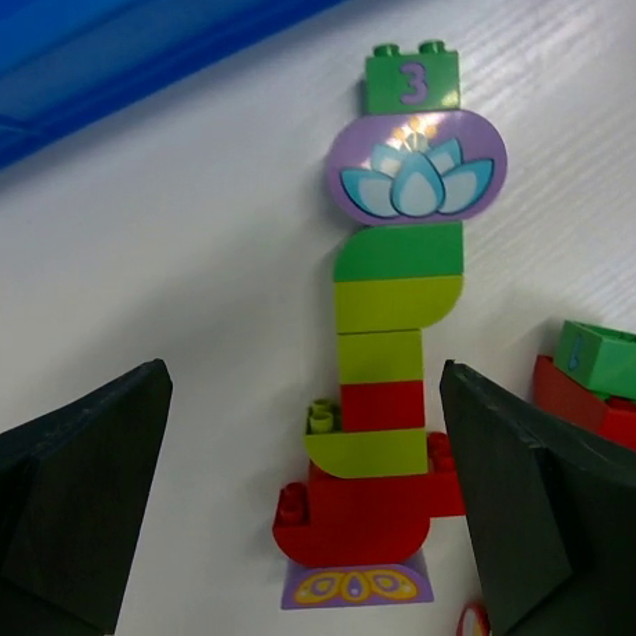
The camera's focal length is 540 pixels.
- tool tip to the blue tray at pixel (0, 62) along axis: 5.4 cm
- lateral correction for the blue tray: Left: 7.6 cm
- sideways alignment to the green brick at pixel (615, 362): Right: 10.6 cm
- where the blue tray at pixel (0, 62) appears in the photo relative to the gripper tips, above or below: Above
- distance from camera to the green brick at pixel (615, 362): 18.4 cm
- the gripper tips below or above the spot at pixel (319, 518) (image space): Above
